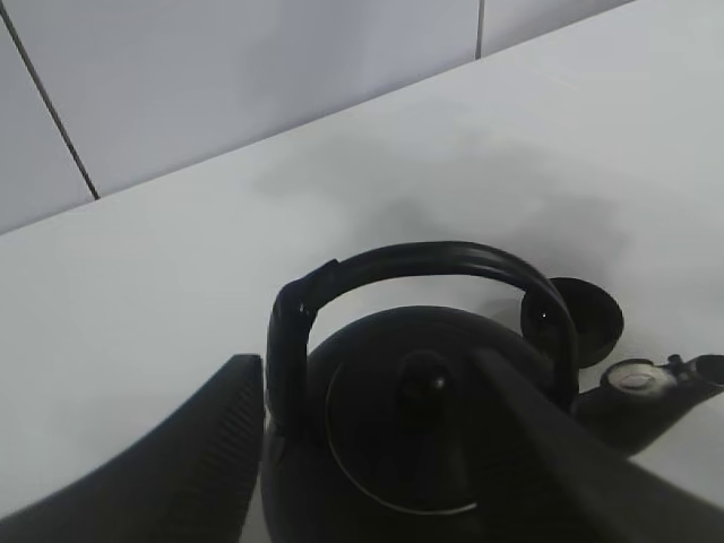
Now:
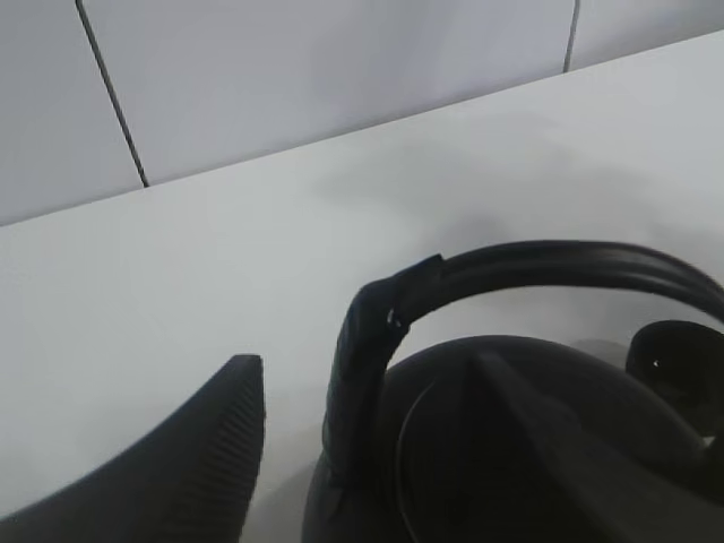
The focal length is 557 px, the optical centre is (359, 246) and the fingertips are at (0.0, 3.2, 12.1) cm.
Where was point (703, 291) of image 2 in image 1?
[525, 277]
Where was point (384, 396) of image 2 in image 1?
[309, 365]
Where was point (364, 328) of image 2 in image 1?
[284, 317]
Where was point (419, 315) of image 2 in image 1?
[322, 304]
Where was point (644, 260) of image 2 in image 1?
[483, 255]
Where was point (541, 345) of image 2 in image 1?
[439, 315]
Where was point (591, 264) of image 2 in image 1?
[443, 259]
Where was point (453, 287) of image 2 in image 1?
[344, 283]
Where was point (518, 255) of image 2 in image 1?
[389, 255]
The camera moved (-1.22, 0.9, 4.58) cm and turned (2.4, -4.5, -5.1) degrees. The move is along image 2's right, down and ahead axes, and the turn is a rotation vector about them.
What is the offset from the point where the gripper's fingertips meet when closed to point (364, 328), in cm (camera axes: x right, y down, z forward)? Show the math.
In image 1: (284, 317)
Lens distortion: small
Without the rotation = (284, 317) rotated by (-2.4, 4.5, 5.1) degrees = (321, 335)
Shift in x = 321 - 364 = -43 px
Pixels from centre = 321 - 359 = -38 px
Depth = (focal length * move right - pixels from centre * move ahead) / shift = (557 * (-1.22) - (-38) * 4.58) / (-43) = (-679.54 - (-174.04)) / (-43) = -505.5 / (-43) = 11.8 cm
Right of the camera = (x - centre x) * depth / focal length = (364 - 359) * 11.8 / 557 = 0.1 cm
Down from the camera = (y - centre y) * depth / focal length = (328 - 246) * 11.8 / 557 = 1.7 cm
From the fingertips = (right, down, depth) - fingertips = (0.1, 1.7, 11.8) - (0.0, 3.2, 12.1) = (0.1, -1.5, -0.3) cm
Between the fingers? maybe
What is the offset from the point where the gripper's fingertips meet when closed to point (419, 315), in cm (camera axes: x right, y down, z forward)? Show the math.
In image 1: (322, 304)
Lens distortion: small
Without the rotation = (322, 304) rotated by (-2.4, 4.5, 5.1) degrees = (360, 326)
Shift in x = 360 - 419 = -59 px
Pixels from centre = 360 - 359 = 1 px
Depth = (focal length * move right - pixels from centre * move ahead) / shift = (557 * (-1.22) - 1 * 4.58) / (-59) = (-679.54 - 4.58) / (-59) = -684.12 / (-59) = 11.6 cm
Right of the camera = (x - centre x) * depth / focal length = (419 - 359) * 11.6 / 557 = 1.2 cm
Down from the camera = (y - centre y) * depth / focal length = (315 - 246) * 11.6 / 557 = 1.4 cm
From the fingertips = (right, down, depth) - fingertips = (1.2, 1.4, 11.6) - (0.0, 3.2, 12.1) = (1.2, -1.8, -0.5) cm
Between the fingers? no
